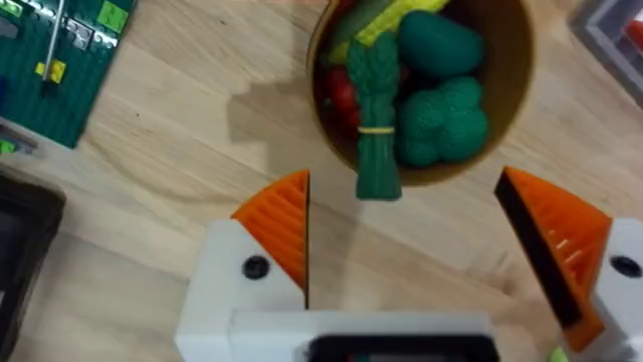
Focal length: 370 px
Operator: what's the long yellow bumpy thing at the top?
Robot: Toy corn cob
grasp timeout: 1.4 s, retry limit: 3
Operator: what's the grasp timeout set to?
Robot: 1.4 s
Operator: Give the depth of the spot at pixel (x=578, y=51) relative to the camera. [metres]
Robot: About 0.304 m
Operator: distance from camera to the point near (x=512, y=91) in metres?
Robot: About 0.240 m
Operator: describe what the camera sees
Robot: A gripper with orange-padded fingers is over a light wood table, near a round bowl of toy vegetables, with a green building-brick plate at the upper left and dark containers at the edges.
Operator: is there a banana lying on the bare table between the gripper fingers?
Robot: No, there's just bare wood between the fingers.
